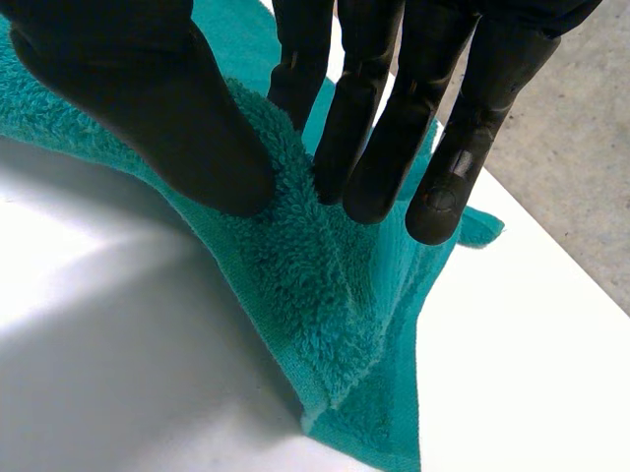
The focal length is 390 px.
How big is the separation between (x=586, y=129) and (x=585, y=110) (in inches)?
1.01

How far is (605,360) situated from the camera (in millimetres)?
467

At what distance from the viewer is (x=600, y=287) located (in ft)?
1.901

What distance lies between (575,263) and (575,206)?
0.086 m

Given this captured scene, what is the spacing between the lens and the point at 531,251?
0.527 meters

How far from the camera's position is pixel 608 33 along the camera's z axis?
19.49 inches

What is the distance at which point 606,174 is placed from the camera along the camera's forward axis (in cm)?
53.7

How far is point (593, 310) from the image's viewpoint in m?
0.522

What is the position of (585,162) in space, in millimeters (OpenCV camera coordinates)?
(390, -100, 548)

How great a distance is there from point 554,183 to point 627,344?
0.240 meters

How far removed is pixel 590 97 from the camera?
52.4cm

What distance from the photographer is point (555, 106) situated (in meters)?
0.548

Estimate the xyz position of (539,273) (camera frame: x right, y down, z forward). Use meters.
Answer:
(0.298, 0.054, 0.503)

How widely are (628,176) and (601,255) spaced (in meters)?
0.119

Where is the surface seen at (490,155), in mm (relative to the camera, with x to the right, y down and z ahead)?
(285, -123, 614)

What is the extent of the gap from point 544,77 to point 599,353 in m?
0.377

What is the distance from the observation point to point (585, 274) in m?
0.569

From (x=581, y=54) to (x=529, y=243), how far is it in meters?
0.262
